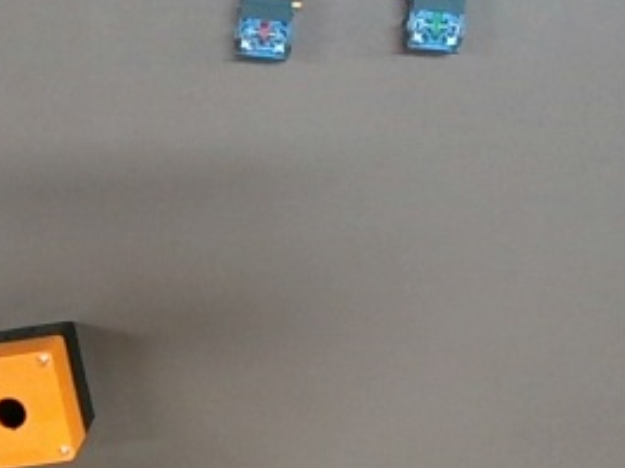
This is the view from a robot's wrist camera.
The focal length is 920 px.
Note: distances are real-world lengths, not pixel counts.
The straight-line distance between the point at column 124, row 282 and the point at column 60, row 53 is 164 millimetres.
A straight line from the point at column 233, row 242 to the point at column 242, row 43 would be 140 millimetres long.
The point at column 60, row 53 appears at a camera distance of 605 millimetres.
